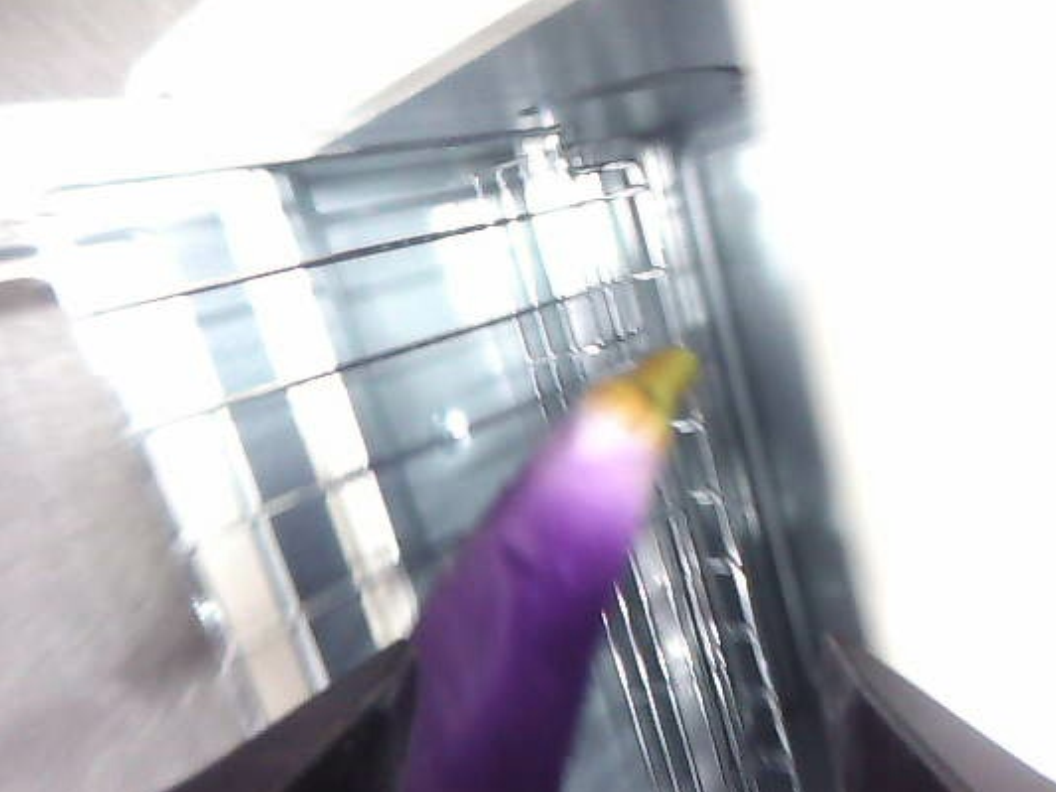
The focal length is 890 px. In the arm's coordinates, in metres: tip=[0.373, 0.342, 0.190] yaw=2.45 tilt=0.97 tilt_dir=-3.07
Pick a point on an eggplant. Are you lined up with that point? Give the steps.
Eggplant: pixel (532, 636)
Going straight down, the gripper lands at: (155, 662)
Offset right in the picture ≈ 0.030 m
Offset up in the picture ≈ 0.006 m
Picture right, in the arm's axes = (cos(yaw), sin(yaw)) = (cos(2.45), sin(2.45)) = (-0.770, 0.638)
Picture up, in the arm's axes = (-sin(yaw), cos(yaw)) = (-0.638, -0.770)
Move = offset right * picture right + offset up * picture up = 0.030 * (-0.770, 0.638) + 0.006 * (-0.638, -0.770) = (-0.027, 0.015) m
Goal = tip + move = (0.373, 0.342) + (-0.027, 0.015) = (0.346, 0.357) m
Distance to move = sqrt((-0.027)^2 + 0.015^2) = 0.031 m
Lined up (within 0.02 m)? 0.031 >= 0.02, so no
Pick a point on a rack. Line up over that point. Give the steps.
Rack: pixel (721, 636)
Going straight down, the gripper lands at: (155, 662)
Offset right in the picture ≈ 0.176 m
Offset up in the picture ≈ 0.012 m
Picture right, in the arm's axes = (cos(yaw), sin(yaw)) = (cos(2.45), sin(2.45)) = (-0.770, 0.638)
Picture up, in the arm's axes = (-sin(yaw), cos(yaw)) = (-0.638, -0.770)
Move = offset right * picture right + offset up * picture up = 0.176 * (-0.770, 0.638) + 0.012 * (-0.638, -0.770) = (-0.143, 0.103) m
Goal = tip + move = (0.373, 0.342) + (-0.143, 0.103) = (0.230, 0.445) m
Distance to move = sqrt((-0.143)^2 + 0.103^2) = 0.176 m
Already lined up (within 0.02 m)? 0.176 >= 0.02, so no
